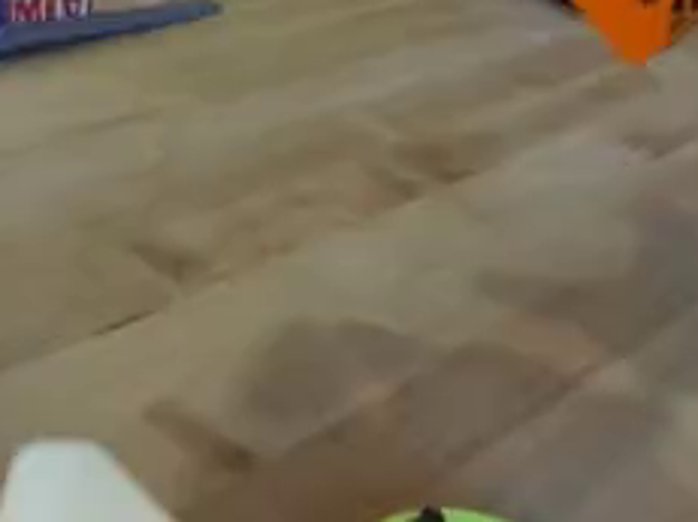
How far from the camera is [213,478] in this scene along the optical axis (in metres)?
0.383

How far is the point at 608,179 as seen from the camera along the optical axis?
0.636 metres

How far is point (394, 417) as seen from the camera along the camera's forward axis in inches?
16.86

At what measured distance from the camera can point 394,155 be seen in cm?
61.0

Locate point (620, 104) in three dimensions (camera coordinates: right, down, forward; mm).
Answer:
(176, -102, 731)

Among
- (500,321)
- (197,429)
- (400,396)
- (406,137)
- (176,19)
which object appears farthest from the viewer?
(176,19)

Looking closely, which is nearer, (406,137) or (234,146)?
(234,146)

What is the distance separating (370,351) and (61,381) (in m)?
0.129

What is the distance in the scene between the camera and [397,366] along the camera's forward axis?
0.456 metres

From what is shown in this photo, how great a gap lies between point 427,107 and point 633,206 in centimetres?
13.7

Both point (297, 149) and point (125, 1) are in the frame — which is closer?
point (297, 149)

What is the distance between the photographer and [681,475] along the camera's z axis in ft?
1.428

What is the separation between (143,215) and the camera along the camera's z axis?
1.681 feet

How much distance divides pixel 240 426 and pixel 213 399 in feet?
0.057

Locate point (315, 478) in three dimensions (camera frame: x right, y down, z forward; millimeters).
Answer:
(-12, 78, 393)

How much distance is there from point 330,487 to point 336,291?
0.122 m

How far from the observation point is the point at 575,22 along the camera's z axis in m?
0.839

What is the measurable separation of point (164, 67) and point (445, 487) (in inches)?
13.47

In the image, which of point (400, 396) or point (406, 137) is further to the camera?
point (406, 137)

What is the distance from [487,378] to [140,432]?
0.151 m

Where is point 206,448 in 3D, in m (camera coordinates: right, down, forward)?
(-0.052, 0.068, 0.395)

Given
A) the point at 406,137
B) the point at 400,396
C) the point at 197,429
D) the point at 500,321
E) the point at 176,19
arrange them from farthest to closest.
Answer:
the point at 176,19
the point at 406,137
the point at 500,321
the point at 400,396
the point at 197,429

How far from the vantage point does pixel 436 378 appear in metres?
0.455
